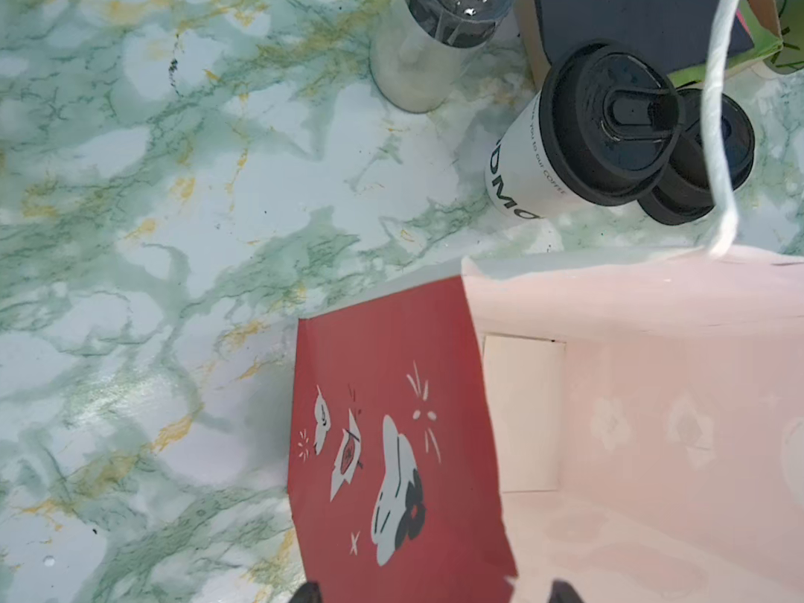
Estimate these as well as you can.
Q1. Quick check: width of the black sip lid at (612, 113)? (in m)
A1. About 0.081 m.

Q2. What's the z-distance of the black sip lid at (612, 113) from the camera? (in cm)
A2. Roughly 27.4 cm.

